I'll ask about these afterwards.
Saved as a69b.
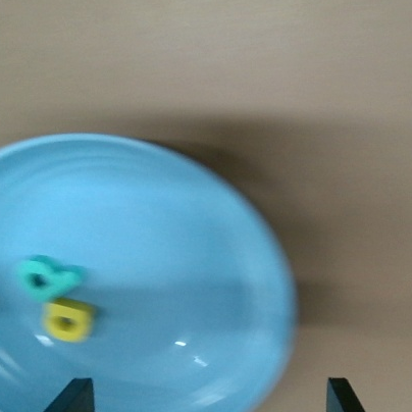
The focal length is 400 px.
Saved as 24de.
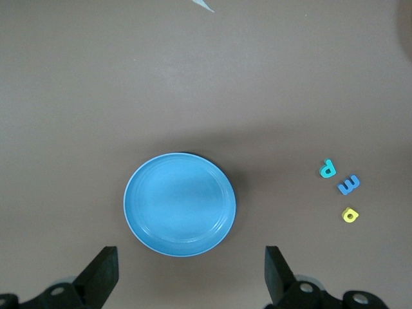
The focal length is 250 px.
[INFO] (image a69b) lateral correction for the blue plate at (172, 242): left
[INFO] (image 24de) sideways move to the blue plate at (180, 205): 4 centimetres to the left
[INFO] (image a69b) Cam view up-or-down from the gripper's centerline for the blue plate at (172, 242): up
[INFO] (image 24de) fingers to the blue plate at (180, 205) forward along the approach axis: 29 centimetres
